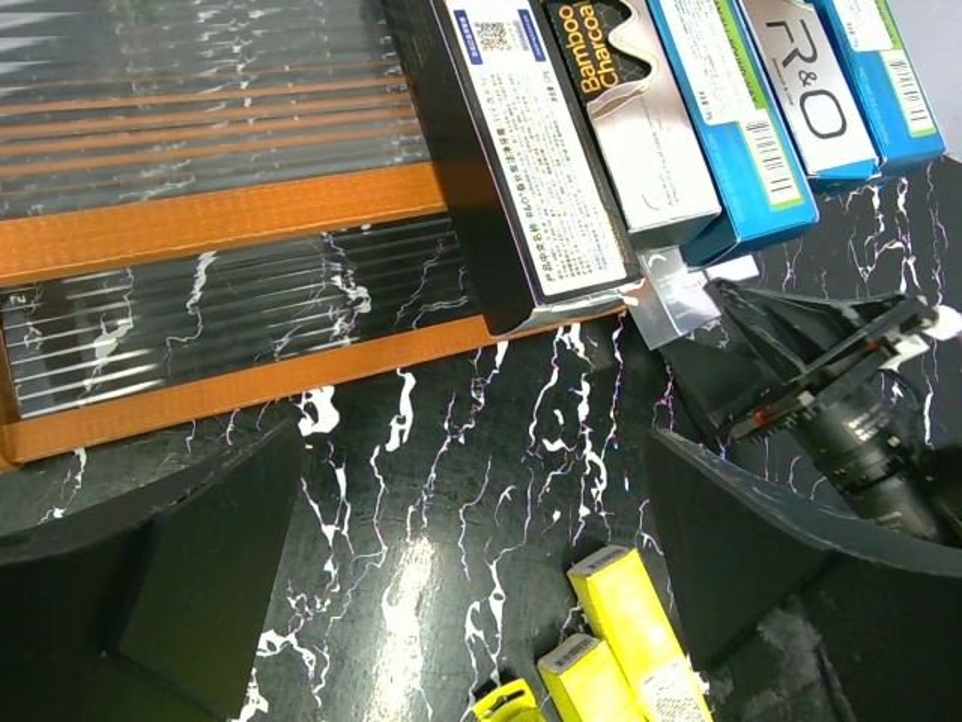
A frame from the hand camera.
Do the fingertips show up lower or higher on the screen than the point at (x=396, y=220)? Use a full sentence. The fingertips are lower in the picture.
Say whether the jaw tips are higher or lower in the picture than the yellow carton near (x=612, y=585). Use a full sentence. In the picture, the jaw tips appear higher than the yellow carton near (x=612, y=585).
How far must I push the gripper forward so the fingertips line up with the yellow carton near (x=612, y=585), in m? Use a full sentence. The approach depth from the fingertips to the yellow carton near (x=612, y=585) is about 0.052 meters.
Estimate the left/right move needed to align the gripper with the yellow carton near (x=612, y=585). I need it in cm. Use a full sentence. For the fingers to line up with the yellow carton near (x=612, y=585), the hand should shift 8.3 centimeters to the right.
